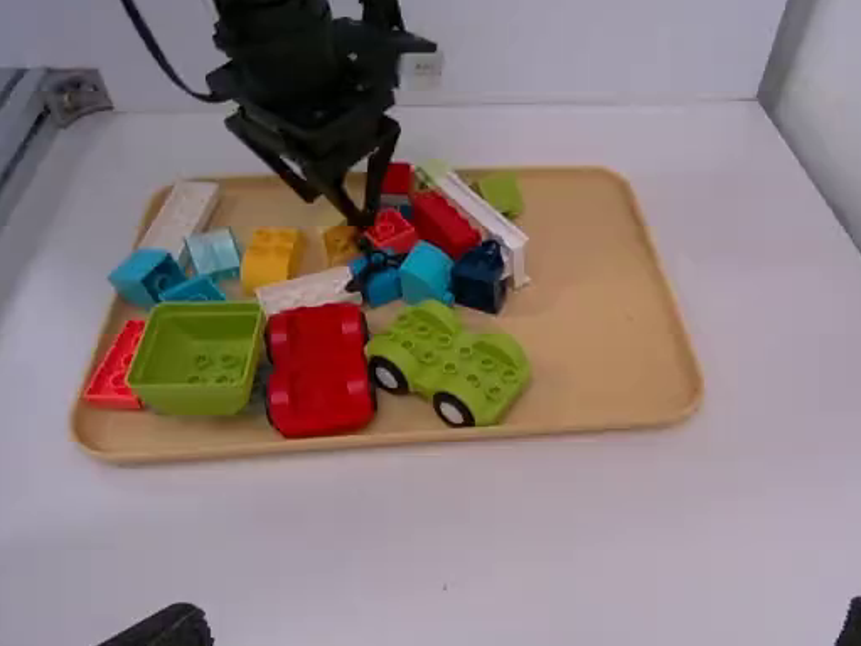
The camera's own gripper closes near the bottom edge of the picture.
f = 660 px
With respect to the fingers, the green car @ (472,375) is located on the left.
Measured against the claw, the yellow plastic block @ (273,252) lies left.
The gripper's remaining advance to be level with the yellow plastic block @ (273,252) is 15.2 inches.
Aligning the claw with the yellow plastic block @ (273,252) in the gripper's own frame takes 7.0 inches to the left and 1.5 inches down.
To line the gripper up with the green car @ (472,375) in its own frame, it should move 1.3 inches to the left and 3.5 inches down.
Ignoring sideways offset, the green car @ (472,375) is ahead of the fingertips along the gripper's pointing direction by 11.4 inches.
